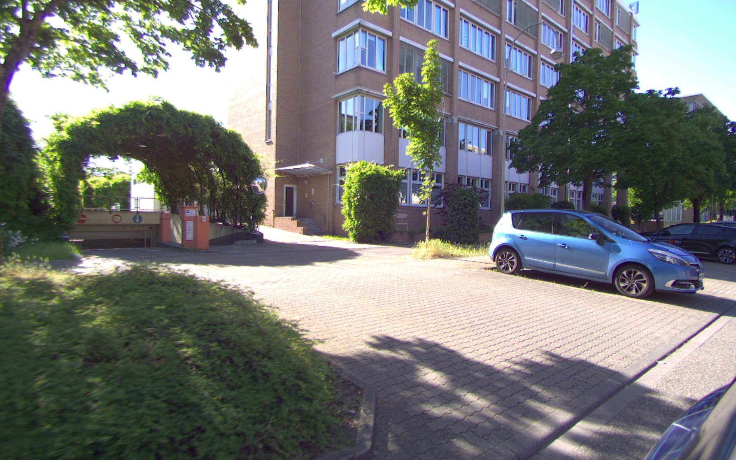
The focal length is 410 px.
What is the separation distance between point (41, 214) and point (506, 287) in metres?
14.0

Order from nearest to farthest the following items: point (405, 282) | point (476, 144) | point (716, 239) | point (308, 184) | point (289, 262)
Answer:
point (405, 282) < point (289, 262) < point (716, 239) < point (308, 184) < point (476, 144)

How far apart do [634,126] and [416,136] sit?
989cm

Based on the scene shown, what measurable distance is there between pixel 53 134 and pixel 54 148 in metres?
1.67

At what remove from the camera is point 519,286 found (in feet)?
26.3

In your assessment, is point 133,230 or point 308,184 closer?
point 308,184

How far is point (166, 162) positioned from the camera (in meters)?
24.1

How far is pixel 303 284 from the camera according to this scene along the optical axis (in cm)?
709

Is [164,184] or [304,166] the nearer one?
[304,166]

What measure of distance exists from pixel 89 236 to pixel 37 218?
53.6 feet

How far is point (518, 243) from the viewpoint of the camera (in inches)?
392

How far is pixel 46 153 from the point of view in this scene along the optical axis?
1272cm

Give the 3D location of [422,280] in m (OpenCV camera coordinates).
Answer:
(1.05, 0.95, 7.96)

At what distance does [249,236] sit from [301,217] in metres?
5.98

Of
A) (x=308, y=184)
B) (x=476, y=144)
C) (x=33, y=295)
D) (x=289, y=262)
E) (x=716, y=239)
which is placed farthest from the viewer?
(x=476, y=144)

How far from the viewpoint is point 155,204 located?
101ft

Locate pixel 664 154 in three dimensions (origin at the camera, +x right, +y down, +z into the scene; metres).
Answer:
(11.61, -2.84, 16.30)

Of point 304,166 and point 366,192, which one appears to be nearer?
point 366,192

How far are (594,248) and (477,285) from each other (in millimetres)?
2845

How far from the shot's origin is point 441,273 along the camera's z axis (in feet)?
29.1

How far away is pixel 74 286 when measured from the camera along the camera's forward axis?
3821 millimetres

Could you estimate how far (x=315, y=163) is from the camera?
2199 cm

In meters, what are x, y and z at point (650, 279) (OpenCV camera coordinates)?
(5.35, 0.90, 7.90)
